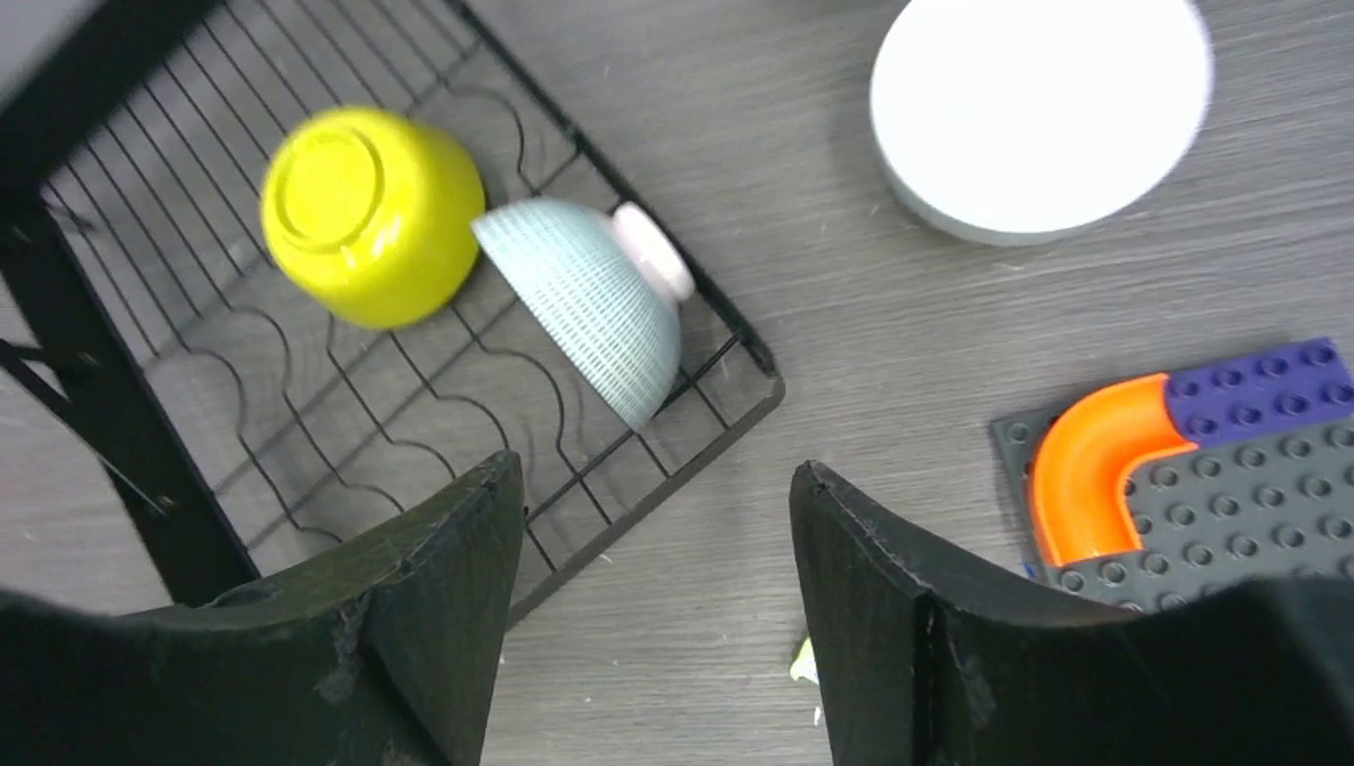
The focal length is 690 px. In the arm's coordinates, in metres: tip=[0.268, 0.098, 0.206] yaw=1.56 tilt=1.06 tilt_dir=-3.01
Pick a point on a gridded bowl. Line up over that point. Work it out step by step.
Gridded bowl: pixel (594, 270)
Spot straight below the gripper: (763, 493)
Offset right in the picture: about -0.046 m
Offset up in the picture: about 0.079 m
Picture right, in the arm's axes = (cos(yaw), sin(yaw)) = (cos(1.56), sin(1.56)) = (0.011, 1.000)
Picture up, in the arm's axes = (-sin(yaw), cos(yaw)) = (-1.000, 0.011)
Move = offset right * picture right + offset up * picture up = -0.046 * (0.011, 1.000) + 0.079 * (-1.000, 0.011) = (-0.080, -0.045) m
Target = tip + move = (0.268, 0.098) + (-0.080, -0.045) = (0.188, 0.053) m
Length of the move = sqrt((-0.080)^2 + (-0.045)^2) = 0.092 m
Lined up before moving (within 0.02 m)? 0.092 >= 0.02, so no
